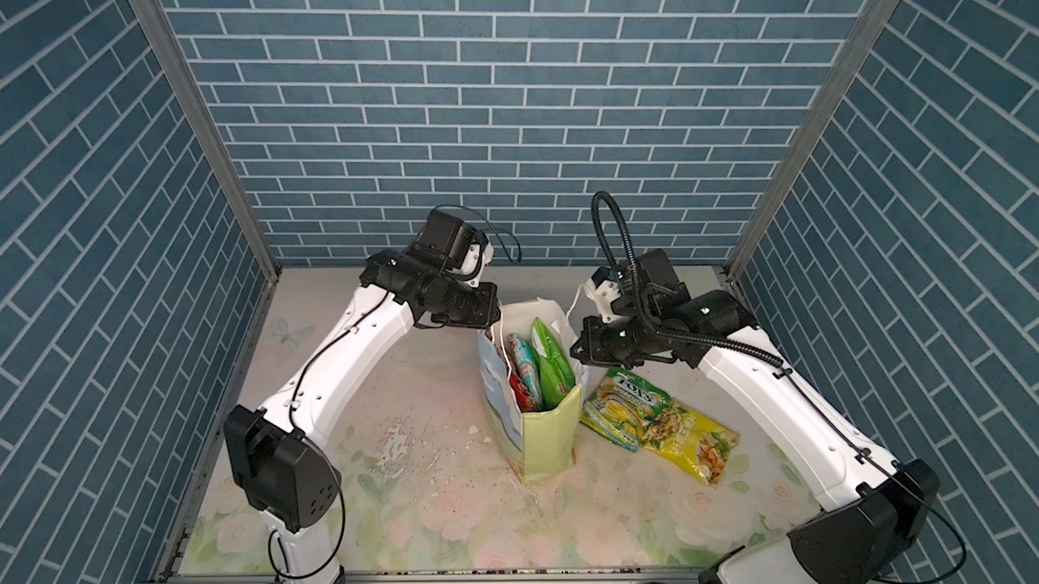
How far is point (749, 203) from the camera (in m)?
1.127
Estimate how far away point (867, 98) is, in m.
0.844
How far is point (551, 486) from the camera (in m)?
0.885
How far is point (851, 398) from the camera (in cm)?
87.8
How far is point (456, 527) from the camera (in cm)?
84.0
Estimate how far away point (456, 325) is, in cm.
71.9
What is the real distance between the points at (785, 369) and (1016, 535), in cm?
45.7
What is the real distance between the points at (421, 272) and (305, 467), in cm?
23.3
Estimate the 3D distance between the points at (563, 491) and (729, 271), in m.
0.760
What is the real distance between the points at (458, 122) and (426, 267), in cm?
52.6
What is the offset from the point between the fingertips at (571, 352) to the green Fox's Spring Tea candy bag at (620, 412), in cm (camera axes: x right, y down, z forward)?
12.3, 13.1, 16.3
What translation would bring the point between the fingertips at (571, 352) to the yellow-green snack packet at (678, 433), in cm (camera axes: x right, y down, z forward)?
22.5, 16.4, 13.7
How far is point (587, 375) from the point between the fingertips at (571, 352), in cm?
6.0
